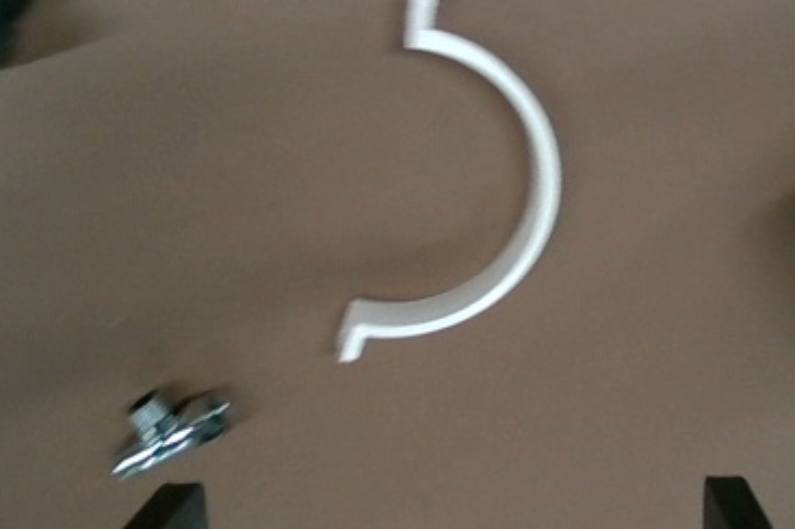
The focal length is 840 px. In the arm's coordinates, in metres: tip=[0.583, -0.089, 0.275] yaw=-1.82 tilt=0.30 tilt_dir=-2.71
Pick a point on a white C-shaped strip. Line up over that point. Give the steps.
White C-shaped strip: at (369, 317)
Where the gripper would land: (383, 132)
Offset right in the image ≈ -0.014 m
Offset up in the image ≈ -0.098 m
Image right, in the arm's axes = (cos(yaw), sin(yaw)) = (cos(-1.82), sin(-1.82)) = (-0.247, -0.969)
Image up, in the arm's axes = (-sin(yaw), cos(yaw)) = (0.969, -0.247)
Move = offset right × image right + offset up × image up = -0.014 × (-0.247, -0.969) + (-0.098) × (0.969, -0.247) = (-0.092, 0.038) m
Goal = tip + move = (0.583, -0.089) + (-0.092, 0.038) = (0.491, -0.051) m
Length of the move = √((-0.092)² + 0.038²) = 0.100 m
Lined up already (within 0.02 m)? 0.100 ≥ 0.02, so no
